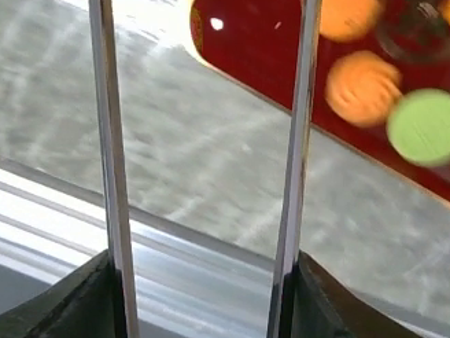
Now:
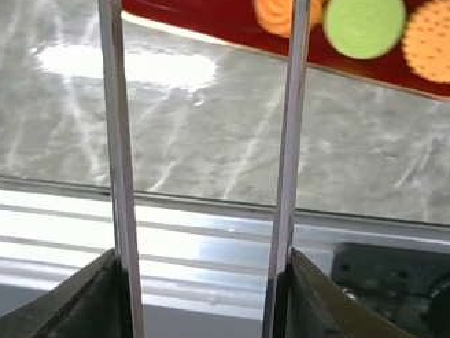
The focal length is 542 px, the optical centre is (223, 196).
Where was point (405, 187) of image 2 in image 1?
[412, 278]
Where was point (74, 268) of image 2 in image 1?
[69, 266]
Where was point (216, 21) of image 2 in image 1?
[284, 84]
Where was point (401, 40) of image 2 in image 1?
out of view
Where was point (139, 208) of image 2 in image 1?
[151, 229]
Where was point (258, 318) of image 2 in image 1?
out of view
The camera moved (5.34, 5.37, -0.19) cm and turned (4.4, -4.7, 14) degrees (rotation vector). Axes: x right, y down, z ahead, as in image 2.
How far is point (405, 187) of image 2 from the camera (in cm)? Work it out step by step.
Match in image 1: (412, 278)
Lens distortion: small
Without the rotation = (412, 278) rotated by (-4.4, 4.7, -14) degrees = (486, 268)
Disparity in x = 486 - 405 = 81 px
Pixels from centre = 486 - 223 = 263 px
Depth = (focal length * move right - pixels from centre * move ahead) / disparity = (542 * 5.34 - 263 * (-0.19)) / 81 = (2894.28 - (-49.97)) / 81 = 2944.25 / 81 = 36.3 cm
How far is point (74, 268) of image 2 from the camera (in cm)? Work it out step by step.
Match in image 1: (69, 266)
Lens distortion: small
Without the rotation = (69, 266) rotated by (-4.4, 4.7, -14) degrees = (140, 337)
Disparity in y = 337 - 268 = 69 px
Pixels from centre = 337 - 196 = 141 px
Depth = (focal length * move down - pixels from centre * move ahead) / disparity = (542 * 5.37 - 141 * (-0.19)) / 69 = (2910.54 - (-26.79)) / 69 = 2937.33 / 69 = 42.6 cm
